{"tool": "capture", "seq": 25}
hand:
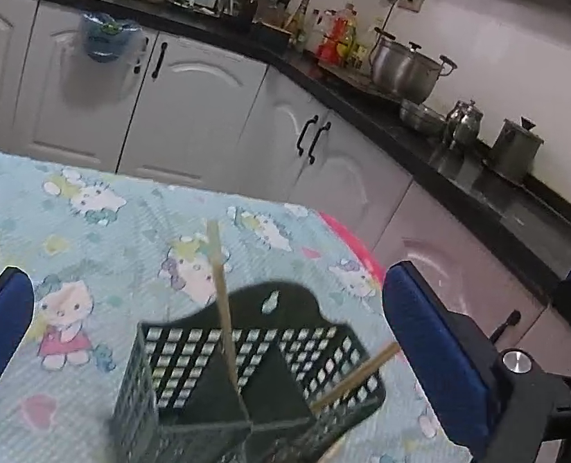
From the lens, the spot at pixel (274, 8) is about 1650 mm away.
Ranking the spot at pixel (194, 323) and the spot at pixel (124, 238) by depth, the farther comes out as the spot at pixel (124, 238).
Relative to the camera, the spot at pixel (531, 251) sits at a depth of 567 mm.
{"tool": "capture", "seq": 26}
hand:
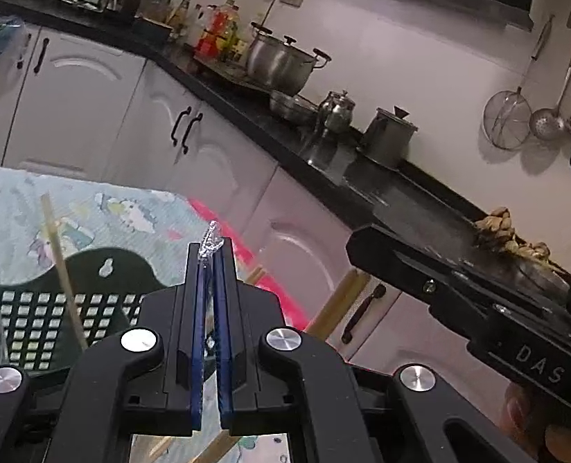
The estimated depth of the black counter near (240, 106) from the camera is 1014 mm.
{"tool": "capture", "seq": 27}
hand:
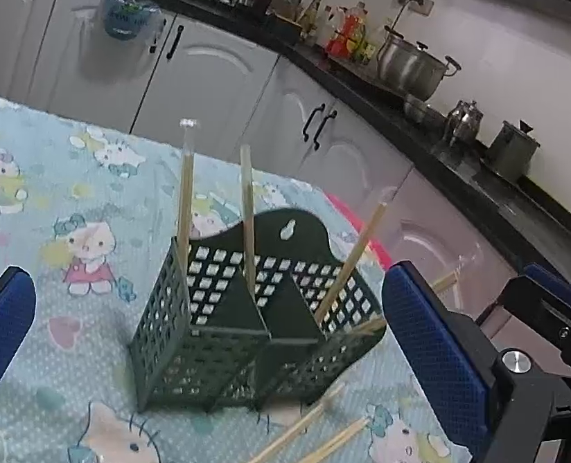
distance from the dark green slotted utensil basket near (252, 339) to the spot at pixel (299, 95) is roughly 1152 mm
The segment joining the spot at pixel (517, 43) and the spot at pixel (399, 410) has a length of 1312 mm.
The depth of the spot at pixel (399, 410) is 429 mm.
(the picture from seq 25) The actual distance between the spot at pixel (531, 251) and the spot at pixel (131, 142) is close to 1276 mm.
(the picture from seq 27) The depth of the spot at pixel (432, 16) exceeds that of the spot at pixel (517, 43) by 350 mm.
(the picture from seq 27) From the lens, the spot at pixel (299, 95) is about 1314 mm away.
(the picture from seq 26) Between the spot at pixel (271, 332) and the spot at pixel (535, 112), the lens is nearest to the spot at pixel (271, 332).
